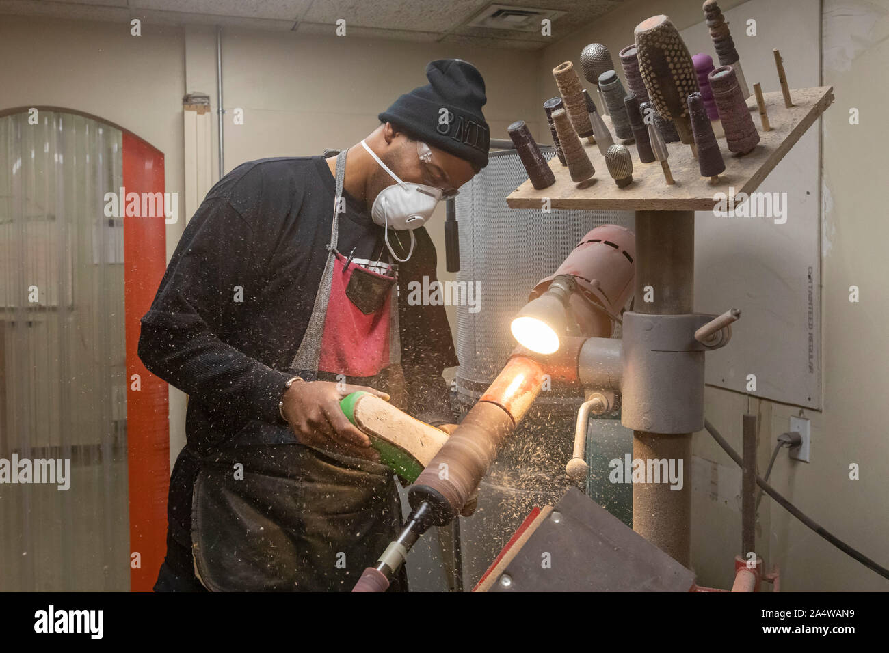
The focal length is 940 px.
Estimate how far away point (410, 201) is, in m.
2.04
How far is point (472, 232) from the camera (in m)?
2.37
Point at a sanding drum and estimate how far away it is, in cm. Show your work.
Pixel: (667, 71)
Endpoints: (652, 17), (687, 144)
Apparent span = sqrt((687 - 652)**2 + (144 - 17)**2) = 132 px
Actual span ~ 21.4 cm
Depth = focal length * actual span / apparent span = 940 * 21.4 / 132 = 152.4 cm
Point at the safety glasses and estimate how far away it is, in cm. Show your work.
Pixel: (435, 172)
Endpoints: (417, 141), (452, 198)
Apparent span = sqrt((452 - 417)**2 + (198 - 141)**2) = 67 px
Actual span ~ 14.6 cm
Depth = focal length * actual span / apparent span = 940 * 14.6 / 67 = 204.8 cm
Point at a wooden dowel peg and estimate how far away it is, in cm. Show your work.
Pixel: (782, 78)
Endpoints: (775, 48), (790, 108)
Apparent span = sqrt((790 - 775)**2 + (108 - 48)**2) = 62 px
Actual span ~ 10.6 cm
Depth = focal length * actual span / apparent span = 940 * 10.6 / 62 = 160.7 cm
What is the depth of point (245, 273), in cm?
195.0
